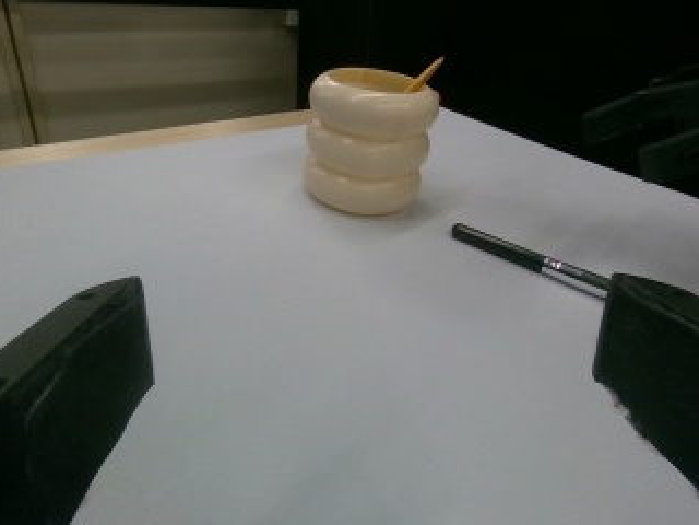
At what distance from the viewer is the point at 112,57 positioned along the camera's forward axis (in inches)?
55.39

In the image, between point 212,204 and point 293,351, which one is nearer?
point 293,351

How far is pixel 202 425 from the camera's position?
20.6 cm

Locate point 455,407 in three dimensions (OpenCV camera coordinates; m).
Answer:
(0.052, 0.071, 0.236)

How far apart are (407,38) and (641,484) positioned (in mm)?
1317

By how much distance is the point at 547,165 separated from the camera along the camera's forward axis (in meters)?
0.56

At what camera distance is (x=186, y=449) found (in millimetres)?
195

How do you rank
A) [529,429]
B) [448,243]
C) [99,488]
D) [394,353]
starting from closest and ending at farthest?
[99,488], [529,429], [394,353], [448,243]

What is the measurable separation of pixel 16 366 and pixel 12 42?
1566 millimetres

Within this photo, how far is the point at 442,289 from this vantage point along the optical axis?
1.045 feet

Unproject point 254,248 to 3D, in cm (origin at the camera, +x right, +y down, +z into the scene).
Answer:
(-6.7, -1.0, 33.0)

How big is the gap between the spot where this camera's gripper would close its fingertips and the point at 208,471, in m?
0.12

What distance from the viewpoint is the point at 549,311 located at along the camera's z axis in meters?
0.32

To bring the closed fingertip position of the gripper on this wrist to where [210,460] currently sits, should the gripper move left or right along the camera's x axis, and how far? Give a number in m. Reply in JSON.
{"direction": "left", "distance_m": 0.061}

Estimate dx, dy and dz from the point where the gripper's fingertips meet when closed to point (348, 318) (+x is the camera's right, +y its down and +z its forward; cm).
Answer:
(-0.5, 2.5, 16.7)

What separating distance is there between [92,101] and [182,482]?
155.5 cm

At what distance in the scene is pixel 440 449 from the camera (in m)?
0.21

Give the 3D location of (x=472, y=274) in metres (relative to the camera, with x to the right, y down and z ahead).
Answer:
(0.087, 0.009, 0.341)

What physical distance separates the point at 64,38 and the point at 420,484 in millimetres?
1569

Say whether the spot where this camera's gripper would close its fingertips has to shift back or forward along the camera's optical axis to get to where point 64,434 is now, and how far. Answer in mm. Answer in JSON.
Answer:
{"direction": "back", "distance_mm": 50}

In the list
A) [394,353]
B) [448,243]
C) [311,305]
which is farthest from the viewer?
[448,243]

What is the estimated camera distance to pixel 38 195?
0.35 m

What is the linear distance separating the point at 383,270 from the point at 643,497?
18.5 cm

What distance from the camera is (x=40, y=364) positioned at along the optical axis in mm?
62

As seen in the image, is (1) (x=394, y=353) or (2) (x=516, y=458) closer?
(2) (x=516, y=458)

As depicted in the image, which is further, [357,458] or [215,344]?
[215,344]

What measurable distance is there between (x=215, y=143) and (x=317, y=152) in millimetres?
163
